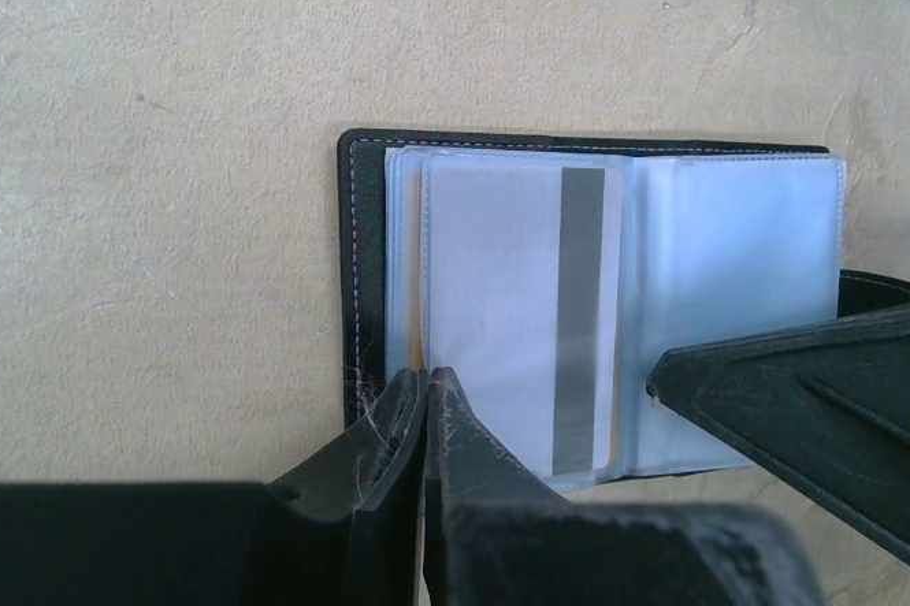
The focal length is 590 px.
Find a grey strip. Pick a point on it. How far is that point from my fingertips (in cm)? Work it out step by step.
Where the fingertips would meet: pixel (428, 383), depth ≈ 14.8 cm
Grey strip: pixel (580, 203), depth ≈ 15.6 cm
Forward = object depth - fingertip depth = 15.6 - 14.8 = 0.8 cm
Right of the fingertips ≈ 4.0 cm
Down from the fingertips ≈ -4.6 cm
Distance = √(forward² + right² + down²) = √(0.8² + 4.0² + (-4.6)²) = 6.1 cm
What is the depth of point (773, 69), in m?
0.197
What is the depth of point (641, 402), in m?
0.169
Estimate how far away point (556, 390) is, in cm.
16.0
